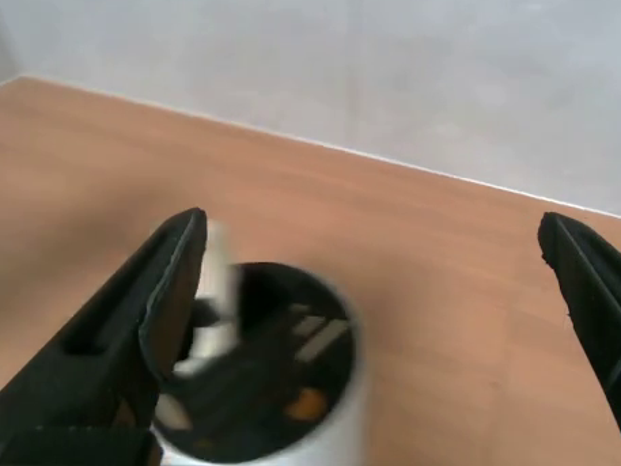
The spot at pixel (537, 25) sits 52.5 centimetres from the camera.
Measured from the camera, the spot at pixel (587, 381) is 46.1 centimetres away.
The distance separating the spot at pixel (447, 213) and the spot at pixel (587, 381) is roughly 30.2 centimetres.
The spot at pixel (386, 59) lies at roughly 64.0 centimetres from the camera.
The spot at pixel (447, 213) sits 67.7 centimetres from the camera.
Of the spot at pixel (334, 239) and the spot at pixel (264, 155), the camera is farther from the spot at pixel (264, 155).
